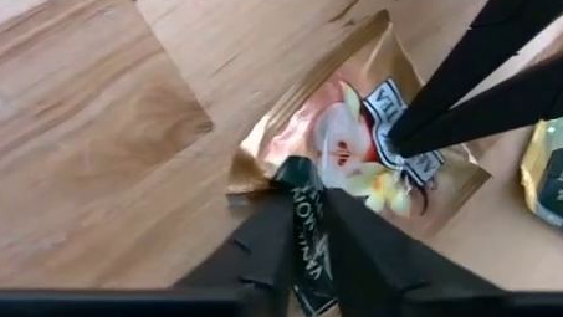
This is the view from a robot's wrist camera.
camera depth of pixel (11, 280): 8.6 cm.
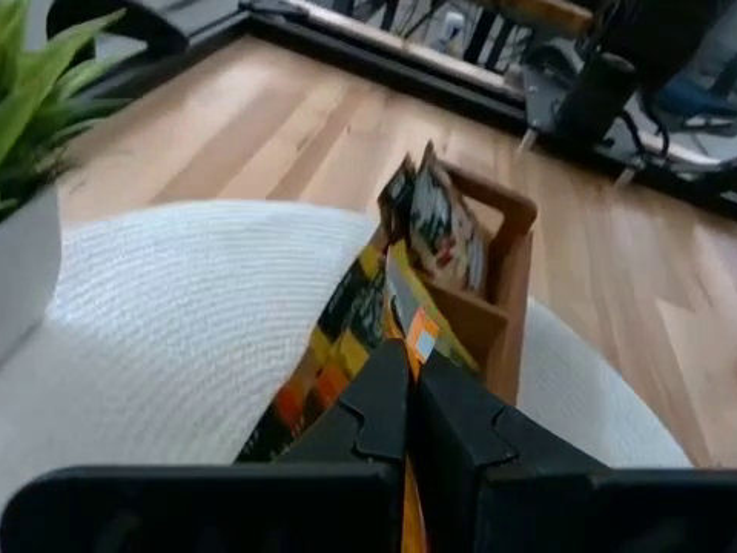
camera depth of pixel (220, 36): 46.5 cm.
